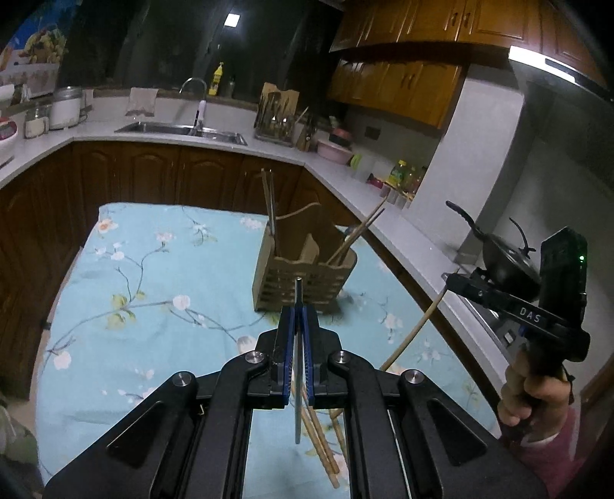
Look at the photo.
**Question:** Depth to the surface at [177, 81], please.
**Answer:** 1.290 m.

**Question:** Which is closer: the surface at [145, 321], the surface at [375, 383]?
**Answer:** The surface at [375, 383].

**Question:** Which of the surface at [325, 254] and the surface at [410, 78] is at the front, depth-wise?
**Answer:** The surface at [325, 254].

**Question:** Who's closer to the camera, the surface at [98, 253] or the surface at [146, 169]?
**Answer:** The surface at [98, 253].

